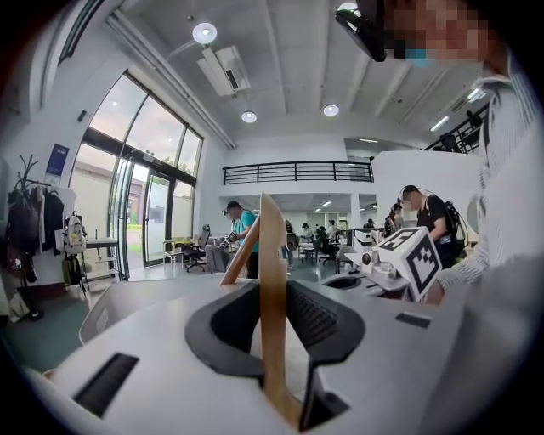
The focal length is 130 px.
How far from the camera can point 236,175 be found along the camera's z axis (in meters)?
5.382

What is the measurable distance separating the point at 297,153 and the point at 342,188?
2.304 meters

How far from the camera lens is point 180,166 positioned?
3.513 metres

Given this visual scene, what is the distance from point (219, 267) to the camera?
72.11 inches

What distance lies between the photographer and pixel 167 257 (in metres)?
3.072

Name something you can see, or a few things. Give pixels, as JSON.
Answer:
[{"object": "pale wooden clothes hanger", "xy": [274, 255]}]

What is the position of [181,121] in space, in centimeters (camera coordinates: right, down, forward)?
(-292.0, -317.0, 318.8)

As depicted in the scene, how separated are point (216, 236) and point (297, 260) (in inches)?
121.35

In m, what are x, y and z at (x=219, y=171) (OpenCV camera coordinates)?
(-2.125, -1.963, 5.166)

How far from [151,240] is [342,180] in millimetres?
6501

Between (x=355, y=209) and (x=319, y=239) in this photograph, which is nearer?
(x=319, y=239)

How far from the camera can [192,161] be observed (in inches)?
159.11

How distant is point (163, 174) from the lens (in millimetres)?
2862

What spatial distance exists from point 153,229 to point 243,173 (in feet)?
12.981

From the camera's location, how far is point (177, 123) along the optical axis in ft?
10.107

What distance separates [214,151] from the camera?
4743 millimetres

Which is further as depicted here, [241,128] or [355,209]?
[241,128]
